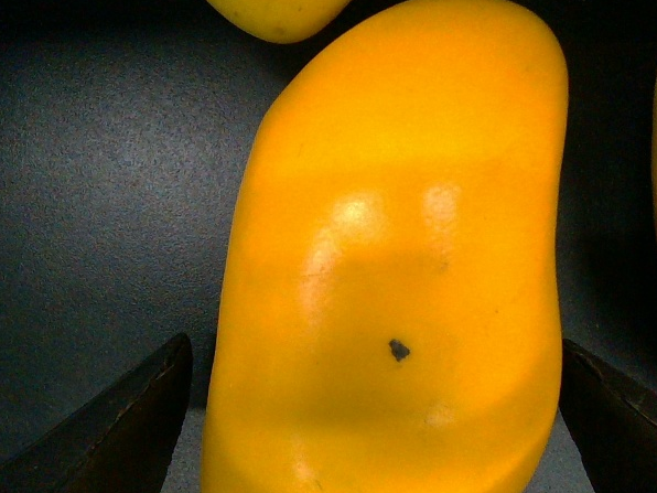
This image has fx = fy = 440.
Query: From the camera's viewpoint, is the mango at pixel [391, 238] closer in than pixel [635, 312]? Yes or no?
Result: yes
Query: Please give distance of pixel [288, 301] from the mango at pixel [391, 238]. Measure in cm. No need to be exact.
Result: Just about 2 cm.
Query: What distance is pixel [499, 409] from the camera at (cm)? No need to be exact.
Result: 6 cm or so.
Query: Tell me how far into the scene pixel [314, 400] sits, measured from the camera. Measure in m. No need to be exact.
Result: I'd estimate 0.06 m.
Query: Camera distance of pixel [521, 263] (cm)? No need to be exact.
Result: About 7 cm.
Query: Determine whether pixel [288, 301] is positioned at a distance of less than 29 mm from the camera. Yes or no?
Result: no
